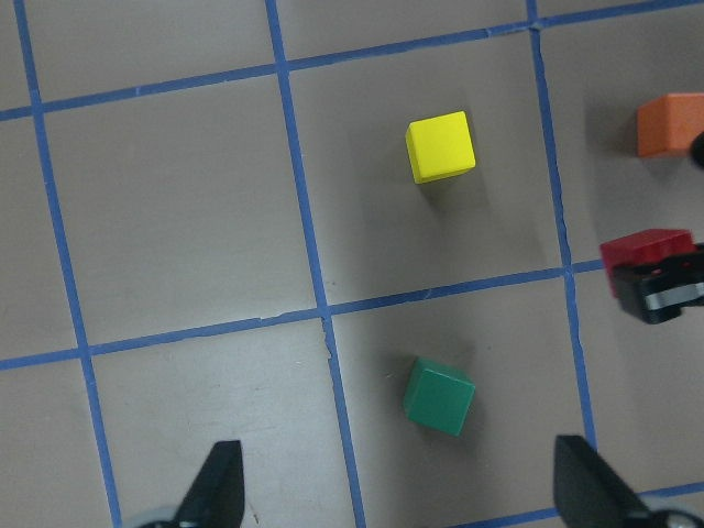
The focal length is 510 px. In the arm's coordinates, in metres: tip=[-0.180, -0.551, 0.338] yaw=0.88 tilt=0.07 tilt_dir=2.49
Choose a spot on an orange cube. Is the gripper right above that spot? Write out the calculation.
Orange cube: at (671, 120)
Where the gripper would land: (369, 310)
Error right in the image ≈ 0.265 m
Error up in the image ≈ 0.170 m
Image right, in the arm's axes = (cos(yaw), sin(yaw)) = (cos(0.88), sin(0.88)) = (0.637, 0.771)
Image up, in the arm's axes = (-sin(yaw), cos(yaw)) = (-0.771, 0.637)
Move = error right * image right + error up * image up = 0.265 * (0.637, 0.771) + 0.170 * (-0.771, 0.637) = (0.038, 0.313) m
Target = tip + move = (-0.180, -0.551) + (0.038, 0.313) = (-0.142, -0.238) m
Distance to move = sqrt(0.038^2 + 0.313^2) = 0.315 m
Lined up (within 0.02 m)? 0.315 >= 0.02, so no
